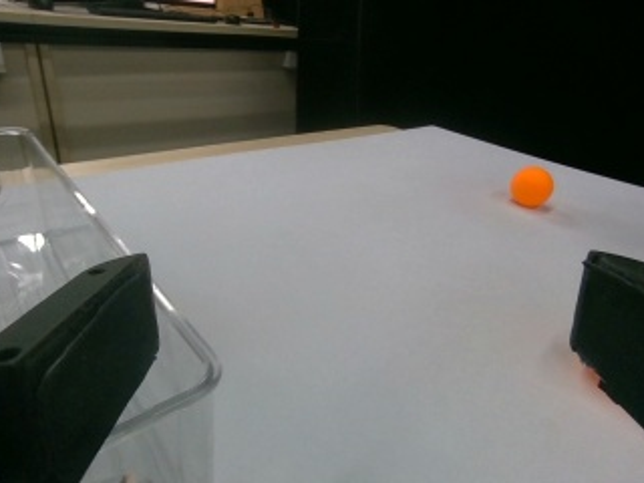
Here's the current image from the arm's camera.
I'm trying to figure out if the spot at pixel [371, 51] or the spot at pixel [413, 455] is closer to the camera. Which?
The spot at pixel [413, 455].
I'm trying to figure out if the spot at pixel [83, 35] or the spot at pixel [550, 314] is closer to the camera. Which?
The spot at pixel [550, 314].
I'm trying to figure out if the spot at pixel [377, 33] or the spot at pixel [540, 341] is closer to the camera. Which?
The spot at pixel [540, 341].
